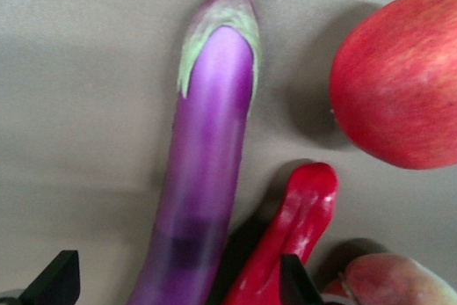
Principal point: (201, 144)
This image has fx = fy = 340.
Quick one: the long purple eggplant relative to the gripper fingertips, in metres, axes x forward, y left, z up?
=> -0.017, -0.017, 0.089
